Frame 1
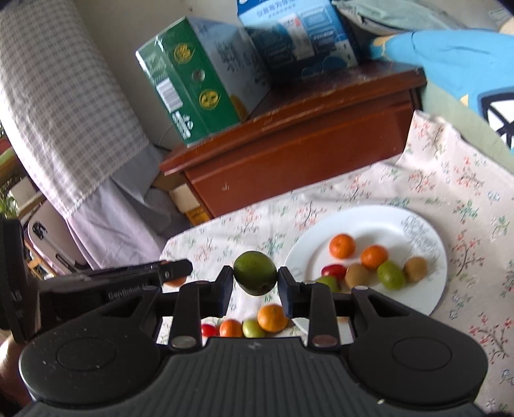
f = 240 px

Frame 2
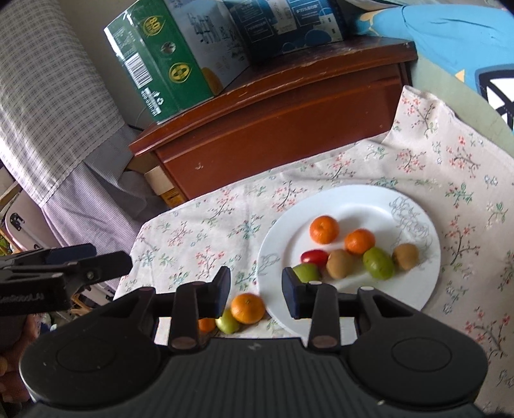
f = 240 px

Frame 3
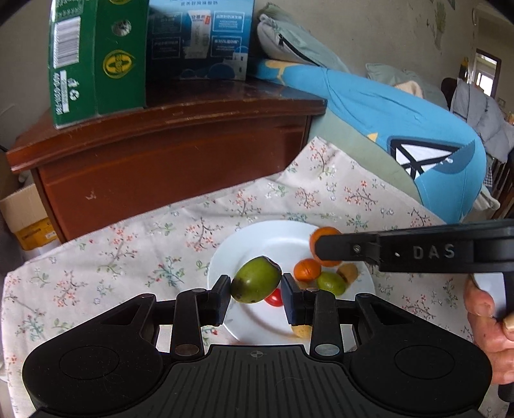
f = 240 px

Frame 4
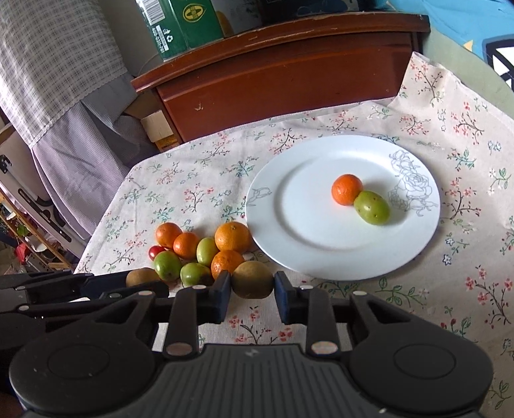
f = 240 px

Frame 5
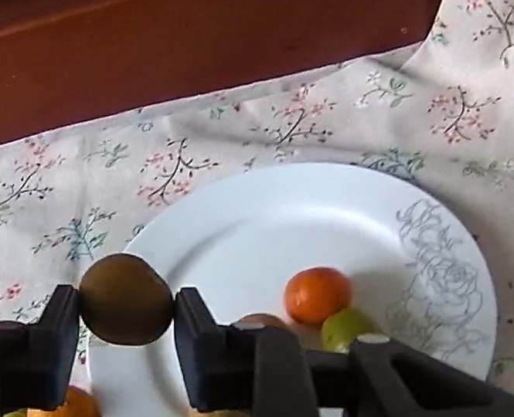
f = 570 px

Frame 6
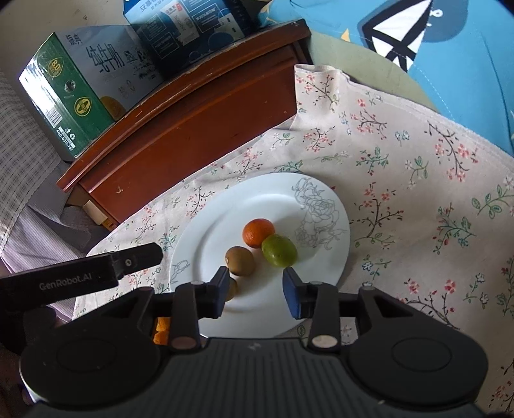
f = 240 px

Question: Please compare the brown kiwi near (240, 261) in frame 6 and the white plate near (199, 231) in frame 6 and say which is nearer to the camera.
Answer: The brown kiwi.

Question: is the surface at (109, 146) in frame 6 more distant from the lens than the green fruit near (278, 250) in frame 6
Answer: Yes.

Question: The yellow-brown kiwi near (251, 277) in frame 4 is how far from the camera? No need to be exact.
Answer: Around 0.14 meters.

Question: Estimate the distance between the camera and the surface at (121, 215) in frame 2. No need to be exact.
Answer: Around 0.55 meters.

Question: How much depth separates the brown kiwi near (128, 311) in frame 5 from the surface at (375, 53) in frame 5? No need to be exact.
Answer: Around 0.28 meters.

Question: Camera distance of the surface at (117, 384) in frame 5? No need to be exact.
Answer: Around 0.27 meters.

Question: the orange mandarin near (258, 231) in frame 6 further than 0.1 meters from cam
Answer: Yes.

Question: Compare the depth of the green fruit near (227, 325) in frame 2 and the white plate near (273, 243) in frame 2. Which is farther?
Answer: The white plate.

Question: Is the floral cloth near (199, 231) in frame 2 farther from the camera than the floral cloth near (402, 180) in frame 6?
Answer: Yes.

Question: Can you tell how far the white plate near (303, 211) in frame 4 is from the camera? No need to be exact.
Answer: Around 0.25 meters.

